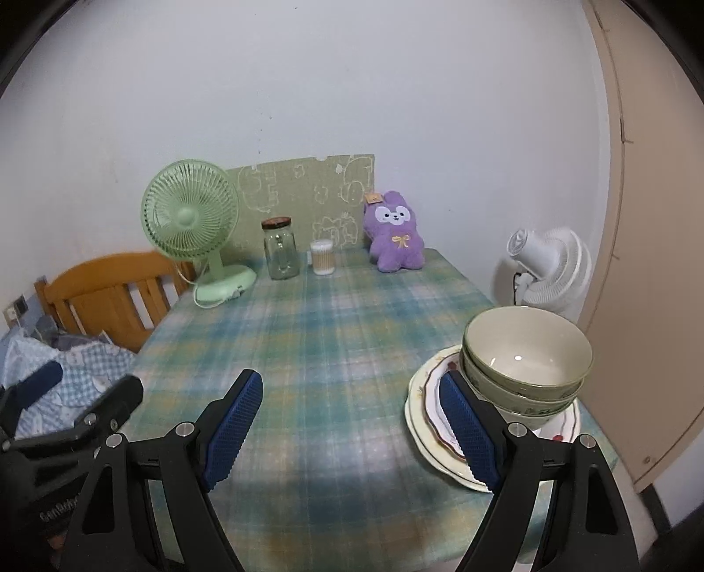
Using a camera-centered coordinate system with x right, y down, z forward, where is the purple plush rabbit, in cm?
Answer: (9.7, -19.4, 63.3)
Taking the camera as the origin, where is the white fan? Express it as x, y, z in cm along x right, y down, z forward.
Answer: (60.9, -12.5, 62.6)
